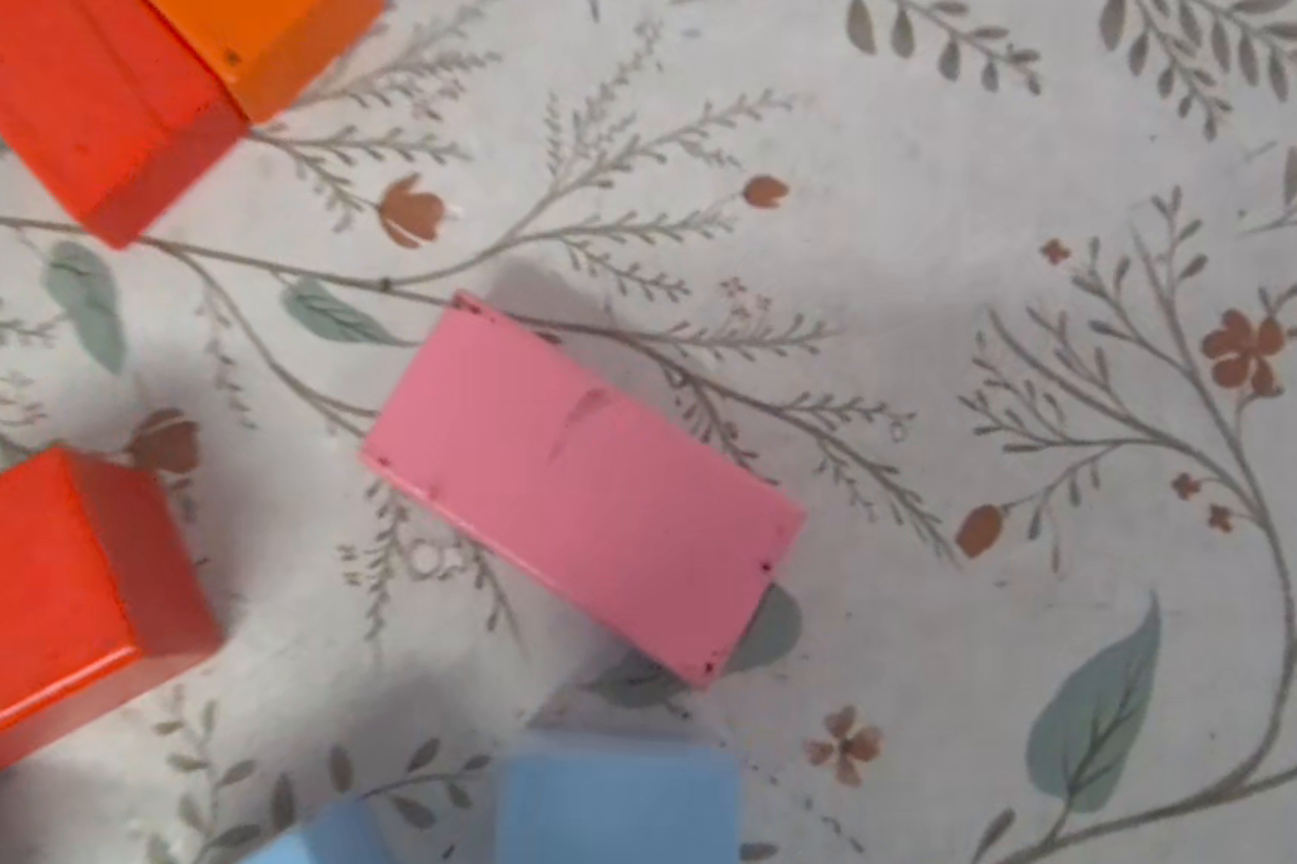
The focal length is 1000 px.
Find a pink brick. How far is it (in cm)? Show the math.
Pixel: (557, 471)
Endpoints: (405, 371), (757, 602)
Apparent size = √((757 - 405)² + (602 - 371)²) = 421 px
Actual size ≈ 6.0 cm
Depth = focal length · actual size / apparent size = 1000 · 6.0 / 421 = 14.3 cm
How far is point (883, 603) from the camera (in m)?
0.155
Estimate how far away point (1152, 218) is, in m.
0.164
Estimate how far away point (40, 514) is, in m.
0.131
